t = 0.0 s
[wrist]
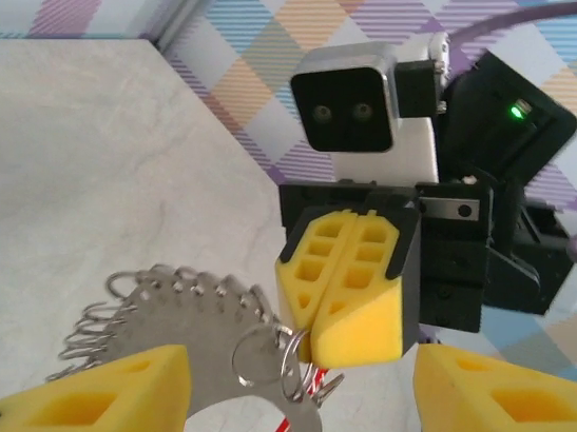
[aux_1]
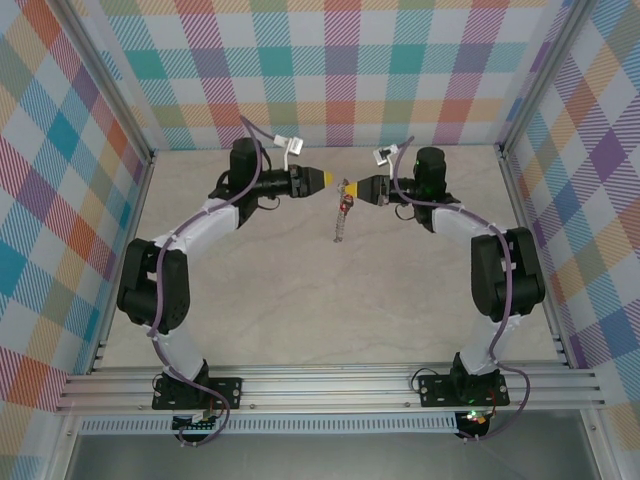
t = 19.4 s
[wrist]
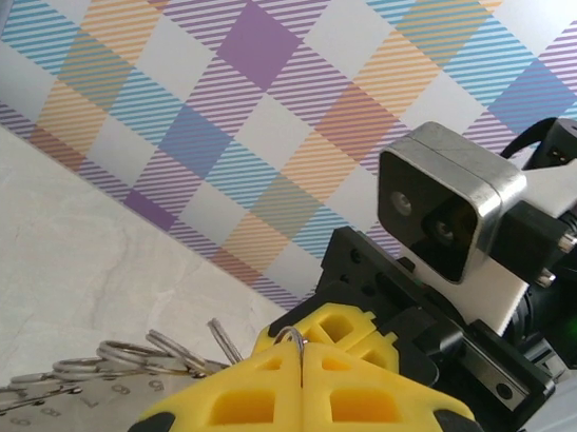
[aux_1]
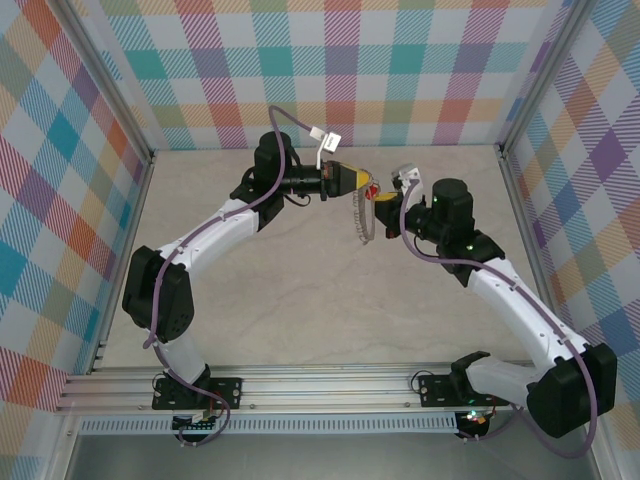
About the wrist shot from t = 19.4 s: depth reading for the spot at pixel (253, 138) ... 63.5 centimeters
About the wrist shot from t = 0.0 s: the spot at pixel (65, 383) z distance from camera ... 7.4 centimeters
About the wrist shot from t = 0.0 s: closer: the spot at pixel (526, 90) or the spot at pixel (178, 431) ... The spot at pixel (178, 431)
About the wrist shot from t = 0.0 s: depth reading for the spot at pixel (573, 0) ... 53.2 centimeters
